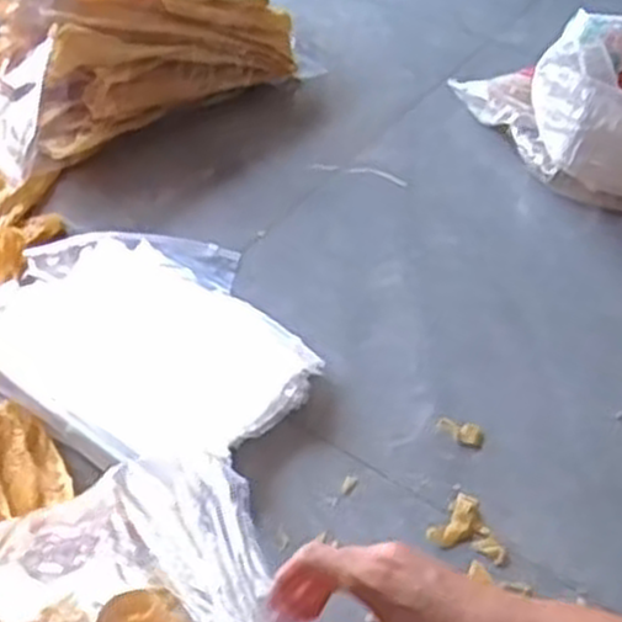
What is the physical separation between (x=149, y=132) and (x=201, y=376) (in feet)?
1.469

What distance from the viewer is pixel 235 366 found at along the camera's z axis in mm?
1045

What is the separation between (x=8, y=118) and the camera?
127.7 centimetres

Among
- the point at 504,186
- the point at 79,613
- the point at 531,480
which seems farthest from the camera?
the point at 504,186

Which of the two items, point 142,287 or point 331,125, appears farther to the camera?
point 331,125

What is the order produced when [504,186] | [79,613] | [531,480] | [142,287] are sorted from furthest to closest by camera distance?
[504,186] → [142,287] → [531,480] → [79,613]

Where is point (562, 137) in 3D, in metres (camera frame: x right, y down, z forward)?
(0.312, -0.215, 1.198)

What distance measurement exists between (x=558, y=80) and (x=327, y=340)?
44.6cm

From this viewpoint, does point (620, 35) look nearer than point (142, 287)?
No

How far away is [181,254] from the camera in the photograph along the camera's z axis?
119.1 cm

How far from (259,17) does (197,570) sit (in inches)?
39.37

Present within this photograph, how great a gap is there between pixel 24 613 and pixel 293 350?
1.749 ft

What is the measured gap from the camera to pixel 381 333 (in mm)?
1119

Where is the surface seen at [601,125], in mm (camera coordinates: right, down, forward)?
(352, -225, 1170)

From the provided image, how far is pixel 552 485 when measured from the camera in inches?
37.97

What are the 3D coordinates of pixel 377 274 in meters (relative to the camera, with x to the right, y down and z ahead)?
(0.081, -0.045, 1.186)

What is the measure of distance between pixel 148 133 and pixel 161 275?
0.896ft

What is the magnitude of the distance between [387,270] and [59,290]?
391 mm

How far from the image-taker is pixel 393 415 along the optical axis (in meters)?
1.035

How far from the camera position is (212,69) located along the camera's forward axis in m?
1.362

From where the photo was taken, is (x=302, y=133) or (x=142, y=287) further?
(x=302, y=133)

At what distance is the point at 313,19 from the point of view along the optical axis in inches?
61.43

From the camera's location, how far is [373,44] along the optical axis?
1.517 meters
